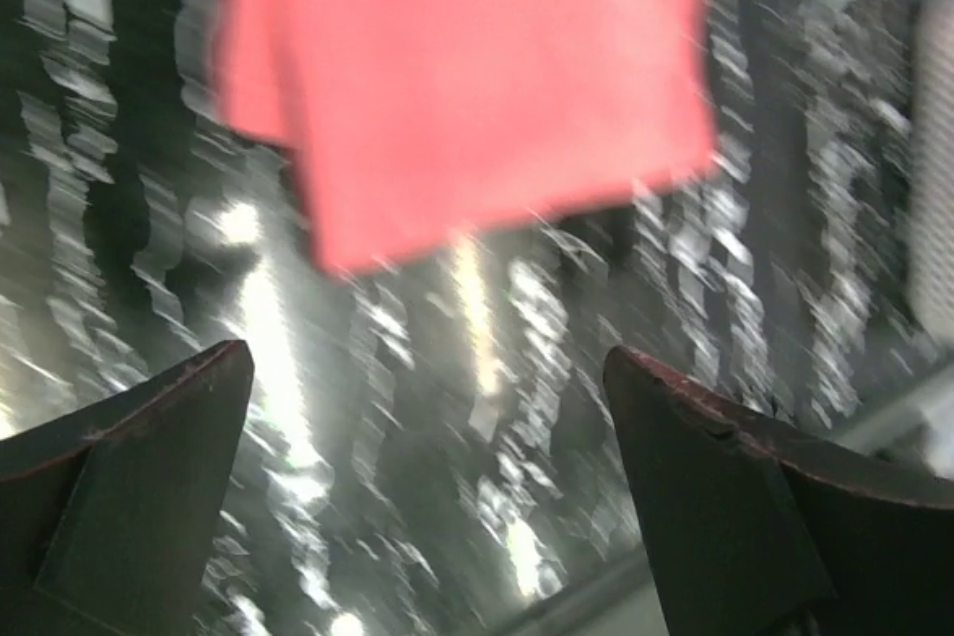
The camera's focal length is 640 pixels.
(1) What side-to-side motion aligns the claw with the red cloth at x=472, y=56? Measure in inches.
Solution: right by 0.7 inches
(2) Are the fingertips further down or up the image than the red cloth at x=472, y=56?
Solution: down
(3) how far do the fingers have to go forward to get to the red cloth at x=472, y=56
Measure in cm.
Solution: approximately 18.4 centimetres
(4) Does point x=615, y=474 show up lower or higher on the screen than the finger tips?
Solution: lower
